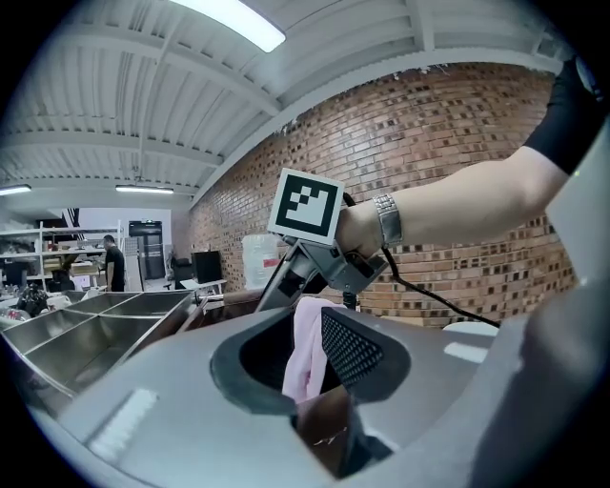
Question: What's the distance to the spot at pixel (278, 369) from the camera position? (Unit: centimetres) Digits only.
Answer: 8.1

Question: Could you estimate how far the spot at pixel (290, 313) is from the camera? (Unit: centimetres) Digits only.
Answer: 9.9

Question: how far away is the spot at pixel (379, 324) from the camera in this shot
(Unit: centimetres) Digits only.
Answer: 7.3

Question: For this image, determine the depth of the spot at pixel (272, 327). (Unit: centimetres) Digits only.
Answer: 7.9

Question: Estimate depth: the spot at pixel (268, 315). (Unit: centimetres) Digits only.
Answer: 9.0

